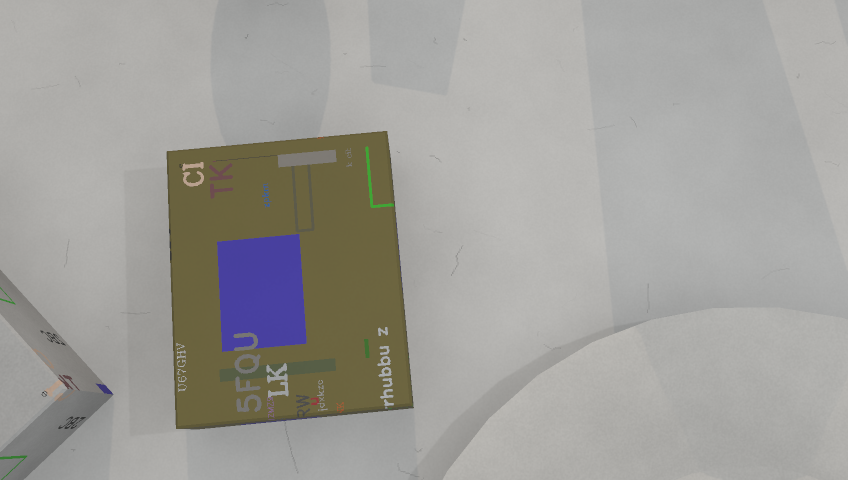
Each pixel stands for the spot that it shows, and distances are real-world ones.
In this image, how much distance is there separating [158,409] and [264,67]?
0.413 ft

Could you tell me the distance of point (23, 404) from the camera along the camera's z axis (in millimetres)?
251

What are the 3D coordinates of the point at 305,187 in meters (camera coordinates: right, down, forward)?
(-0.038, -0.017, 0.277)

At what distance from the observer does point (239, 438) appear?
28.8 centimetres

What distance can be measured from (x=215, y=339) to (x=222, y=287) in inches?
0.64

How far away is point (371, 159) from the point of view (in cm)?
27.8

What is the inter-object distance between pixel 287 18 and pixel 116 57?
2.51 inches

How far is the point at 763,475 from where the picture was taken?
28.1 centimetres

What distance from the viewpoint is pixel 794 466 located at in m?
0.281

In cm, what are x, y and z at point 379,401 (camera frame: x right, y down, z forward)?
(-1.3, 4.9, 26.2)

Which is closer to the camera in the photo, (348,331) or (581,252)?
(348,331)

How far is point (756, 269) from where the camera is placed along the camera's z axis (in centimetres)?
29.9

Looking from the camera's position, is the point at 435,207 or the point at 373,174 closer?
the point at 373,174

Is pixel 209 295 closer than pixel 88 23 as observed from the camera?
Yes

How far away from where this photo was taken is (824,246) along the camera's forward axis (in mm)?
301

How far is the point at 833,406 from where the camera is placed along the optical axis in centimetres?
27.8

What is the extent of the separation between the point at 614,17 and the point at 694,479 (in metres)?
0.165
